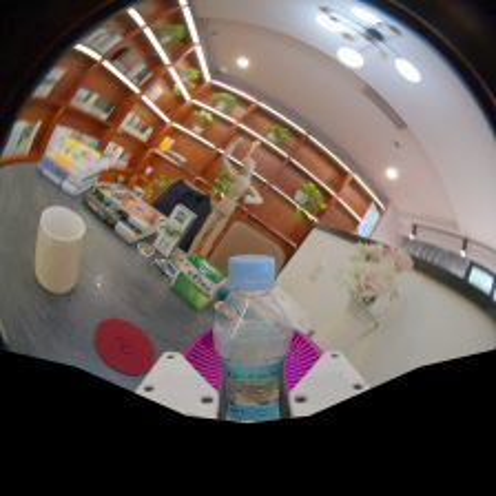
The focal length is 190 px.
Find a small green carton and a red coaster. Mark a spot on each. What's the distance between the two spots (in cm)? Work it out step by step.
Small green carton: at (198, 280), depth: about 36.8 cm
Red coaster: at (120, 344), depth: about 18.0 cm
Offset in the image plane: about 8.7 cm
Depth offset = 36.8 - 18.0 = 18.8 cm
Straight-line distance = sqrt(offset in the image plane^2 + depth offset^2) = sqrt(8.7^2 + 18.8^2) = 20.7 cm
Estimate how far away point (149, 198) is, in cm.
231.1
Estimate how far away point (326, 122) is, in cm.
186.6
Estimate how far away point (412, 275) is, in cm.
42.0
